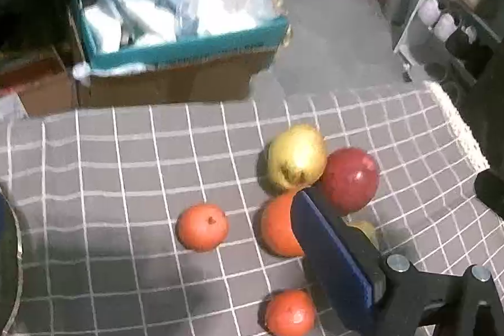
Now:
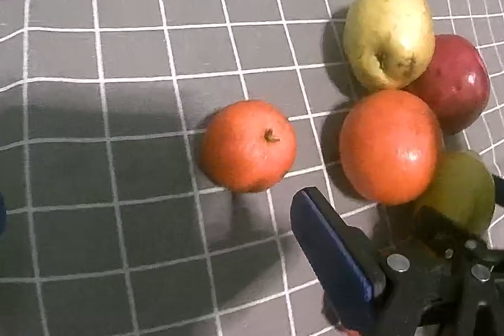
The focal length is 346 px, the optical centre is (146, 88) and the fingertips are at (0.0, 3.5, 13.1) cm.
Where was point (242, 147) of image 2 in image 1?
[196, 227]
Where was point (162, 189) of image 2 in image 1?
[157, 251]
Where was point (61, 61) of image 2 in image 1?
[100, 184]
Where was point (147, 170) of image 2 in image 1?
[148, 241]
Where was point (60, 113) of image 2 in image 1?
[101, 212]
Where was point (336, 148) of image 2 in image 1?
[259, 228]
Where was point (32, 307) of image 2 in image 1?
[86, 308]
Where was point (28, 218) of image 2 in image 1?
[86, 264]
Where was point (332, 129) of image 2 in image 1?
[258, 217]
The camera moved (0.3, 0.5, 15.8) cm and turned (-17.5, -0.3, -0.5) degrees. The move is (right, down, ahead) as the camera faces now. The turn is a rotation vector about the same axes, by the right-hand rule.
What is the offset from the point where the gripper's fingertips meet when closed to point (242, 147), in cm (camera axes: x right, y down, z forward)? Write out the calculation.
Same point in image 1: (196, 227)
Lens distortion: small
Without the rotation = (196, 227) rotated by (17.5, 0.3, 0.5) degrees = (194, 115)
Parallax in x = 194 - 242 = -48 px
Pixels from centre = 194 - 146 = 48 px
Depth = (focal length * move right - pixels from centre * move ahead) / parallax = (346 * 0.3 - 48 * 15.8) / (-48) = (103.8 - 758.4) / (-48) = -654.6 / (-48) = 13.6 cm
Right of the camera: about 3.9 cm
Down from the camera: about 2.4 cm
Offset = (right, down, depth) - fingertips = (3.9, 2.4, 13.6) - (0.0, 3.5, 13.1) = (3.9, -1.1, 0.5) cm
Between the fingers? maybe
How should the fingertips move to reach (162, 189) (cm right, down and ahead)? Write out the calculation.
Same point in image 1: (157, 251)
Lens distortion: too large to triangulate
Depth by eye: about 16.6 cm
Right of the camera: about 0.8 cm
Down from the camera: about 5.0 cm
Offset = (right, down, depth) - fingertips = (0.8, 5.0, 16.6) - (0.0, 3.5, 13.1) = (0.8, 1.5, 3.5) cm
Between the fingers? no
